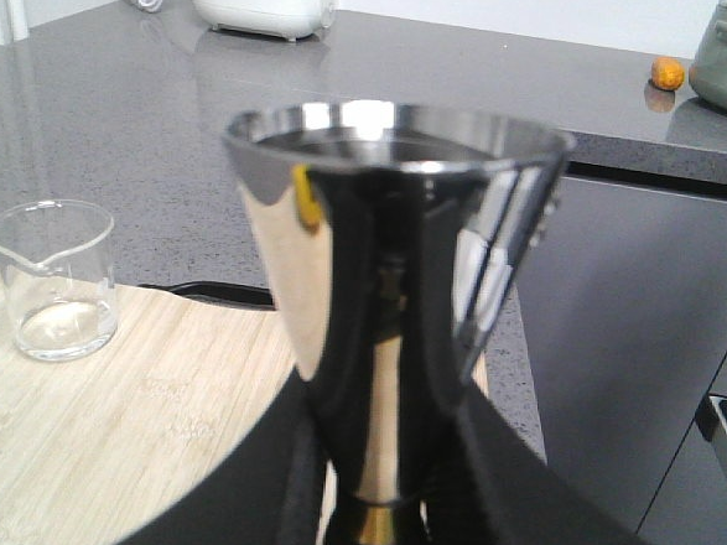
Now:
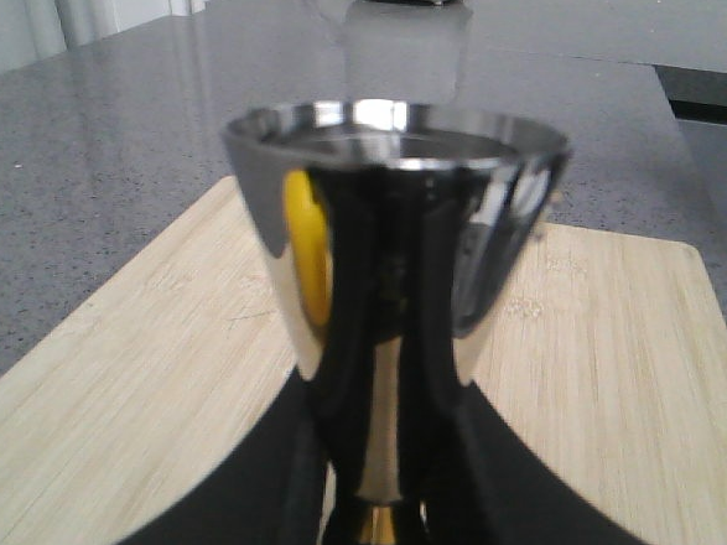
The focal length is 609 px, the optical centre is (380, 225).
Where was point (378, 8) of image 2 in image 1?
[229, 41]
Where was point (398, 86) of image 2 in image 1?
hidden
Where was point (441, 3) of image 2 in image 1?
[295, 40]
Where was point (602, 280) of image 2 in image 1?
hidden
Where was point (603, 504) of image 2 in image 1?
out of view
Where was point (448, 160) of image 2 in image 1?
moved
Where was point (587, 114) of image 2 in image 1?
hidden
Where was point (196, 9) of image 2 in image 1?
[18, 36]
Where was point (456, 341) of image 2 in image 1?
on the gripper
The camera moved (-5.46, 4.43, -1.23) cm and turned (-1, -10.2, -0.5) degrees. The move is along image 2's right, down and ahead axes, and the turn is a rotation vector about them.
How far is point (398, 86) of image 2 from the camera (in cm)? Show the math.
In image 1: hidden, so can't triangulate
Depth ~ 61.8 cm
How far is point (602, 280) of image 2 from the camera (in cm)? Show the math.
In image 1: hidden, so can't triangulate
Depth ~ 30.0 cm
